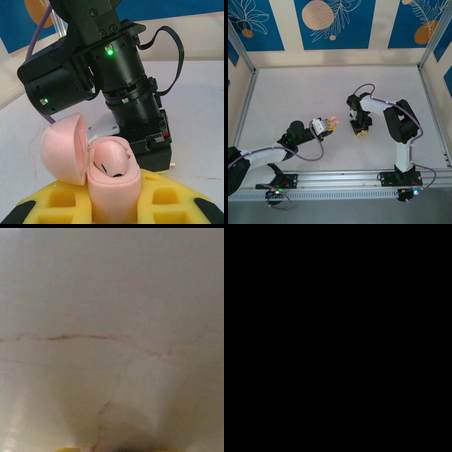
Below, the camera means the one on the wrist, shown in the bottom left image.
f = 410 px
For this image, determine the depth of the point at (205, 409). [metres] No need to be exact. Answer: 0.08 m
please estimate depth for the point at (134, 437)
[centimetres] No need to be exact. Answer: 9 cm
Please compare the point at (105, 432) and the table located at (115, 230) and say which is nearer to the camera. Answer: The table located at (115, 230)
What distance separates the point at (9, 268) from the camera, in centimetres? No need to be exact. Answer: 6 cm
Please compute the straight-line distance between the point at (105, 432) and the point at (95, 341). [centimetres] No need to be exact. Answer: 3 cm
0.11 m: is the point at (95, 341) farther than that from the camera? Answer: No
